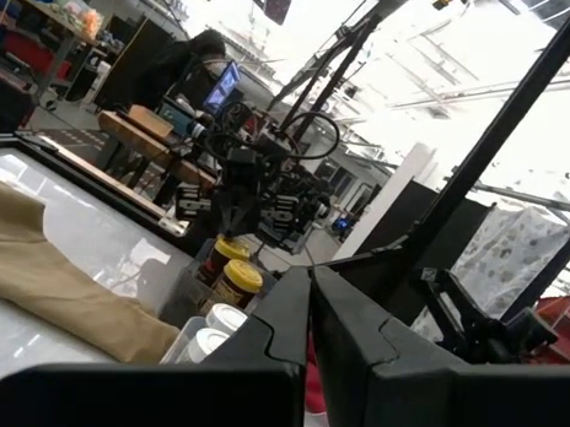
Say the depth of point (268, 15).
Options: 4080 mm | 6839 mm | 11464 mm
4080 mm
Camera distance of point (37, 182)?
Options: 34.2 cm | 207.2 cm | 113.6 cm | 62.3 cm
62.3 cm
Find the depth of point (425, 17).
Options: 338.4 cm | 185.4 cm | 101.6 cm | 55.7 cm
338.4 cm
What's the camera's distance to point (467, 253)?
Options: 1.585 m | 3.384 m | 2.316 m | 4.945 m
3.384 m
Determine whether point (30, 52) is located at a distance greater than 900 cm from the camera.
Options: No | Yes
No
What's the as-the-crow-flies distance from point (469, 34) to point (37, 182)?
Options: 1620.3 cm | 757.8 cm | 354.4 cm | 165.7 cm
354.4 cm
